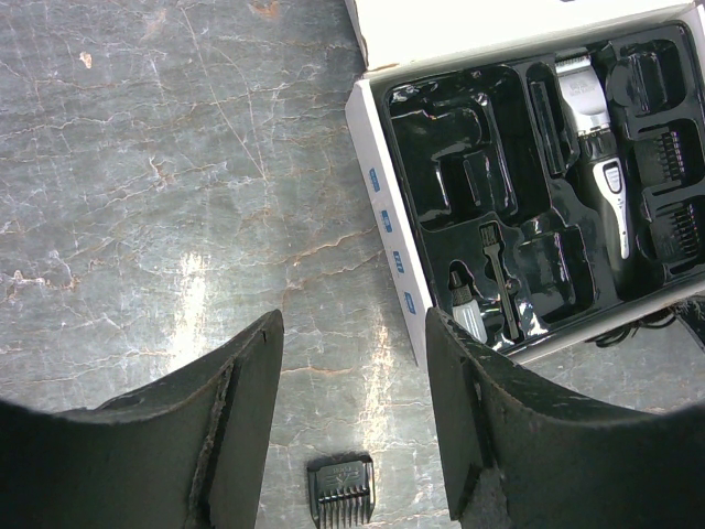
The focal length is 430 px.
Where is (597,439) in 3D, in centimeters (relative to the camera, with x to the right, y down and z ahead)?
(2.5, 1.8, 4.5)

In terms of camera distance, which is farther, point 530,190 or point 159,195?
point 530,190

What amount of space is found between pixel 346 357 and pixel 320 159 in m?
0.149

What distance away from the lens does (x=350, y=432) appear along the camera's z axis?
1.074ft

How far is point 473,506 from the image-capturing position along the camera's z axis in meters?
0.089

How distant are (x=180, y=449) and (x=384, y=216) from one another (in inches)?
9.69

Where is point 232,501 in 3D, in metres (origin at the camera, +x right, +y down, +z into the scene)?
(-0.026, 0.049, 0.088)

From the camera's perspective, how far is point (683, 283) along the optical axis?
1.069 feet

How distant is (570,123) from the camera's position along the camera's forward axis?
305 millimetres

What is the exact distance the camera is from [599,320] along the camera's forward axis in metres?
0.308

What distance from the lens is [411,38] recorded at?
26.6 centimetres

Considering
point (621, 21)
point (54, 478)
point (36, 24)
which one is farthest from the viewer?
point (621, 21)

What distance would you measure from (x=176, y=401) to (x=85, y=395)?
270 millimetres

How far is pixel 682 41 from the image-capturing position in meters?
0.321

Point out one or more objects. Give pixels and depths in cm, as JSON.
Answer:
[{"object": "black-and-silver clipper", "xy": [595, 143], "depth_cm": 31.2}]

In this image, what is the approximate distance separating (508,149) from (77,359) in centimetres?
33.8

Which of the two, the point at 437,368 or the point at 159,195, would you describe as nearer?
the point at 437,368

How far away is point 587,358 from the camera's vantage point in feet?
1.221
